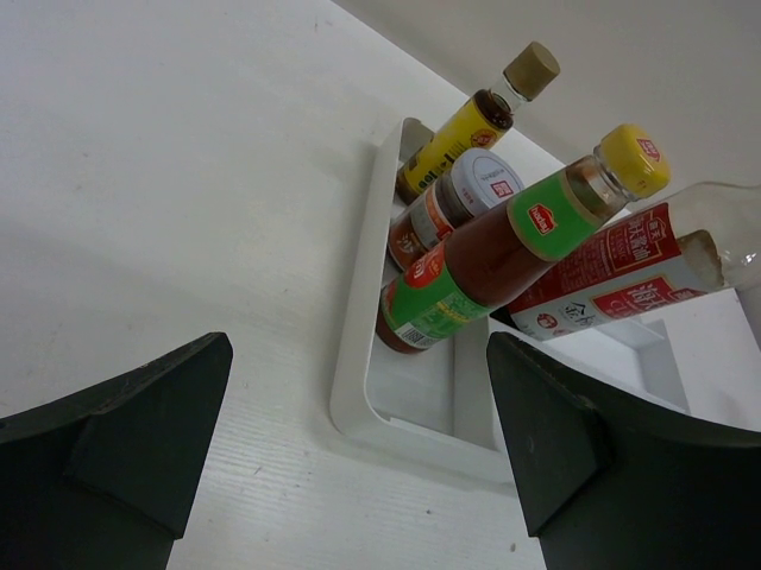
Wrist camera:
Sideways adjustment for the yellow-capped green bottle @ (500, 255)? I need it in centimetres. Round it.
It's 7 cm right.
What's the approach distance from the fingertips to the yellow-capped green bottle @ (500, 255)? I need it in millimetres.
Estimated 86 mm.
